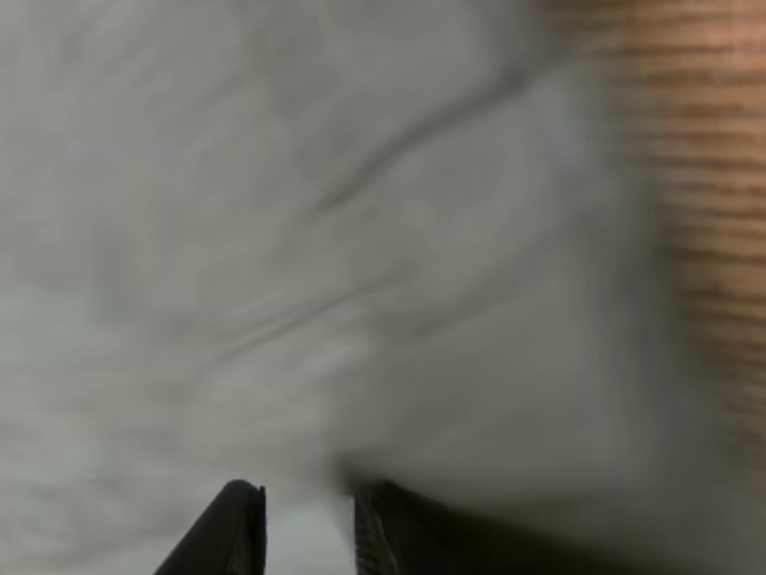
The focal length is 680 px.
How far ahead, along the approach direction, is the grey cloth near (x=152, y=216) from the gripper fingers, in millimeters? Around 54 mm forward.
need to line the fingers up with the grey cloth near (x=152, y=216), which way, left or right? Left.
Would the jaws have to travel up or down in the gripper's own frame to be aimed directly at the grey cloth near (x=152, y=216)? Go up.
